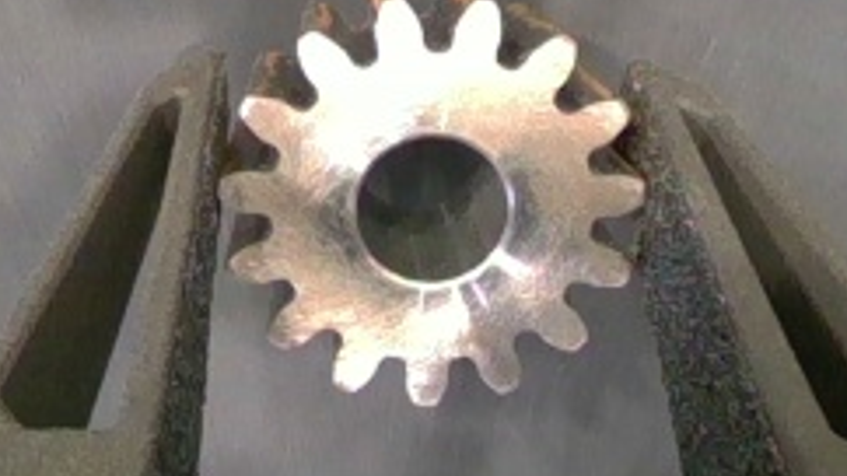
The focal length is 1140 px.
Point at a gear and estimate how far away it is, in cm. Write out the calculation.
Pixel: (477, 239)
Opposite edges: (337, 330), (543, 21)
Span in pixels = √((543 − 337)² + (330 − 21)²) = 371 px
Physical span ≈ 4.0 cm
Distance from the camera = focal length × physical span ÷ span in pixels = 1140 × 4.0 ÷ 371 = 12.3 cm
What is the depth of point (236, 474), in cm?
15.8
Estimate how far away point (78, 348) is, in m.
0.088
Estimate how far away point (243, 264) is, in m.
0.120
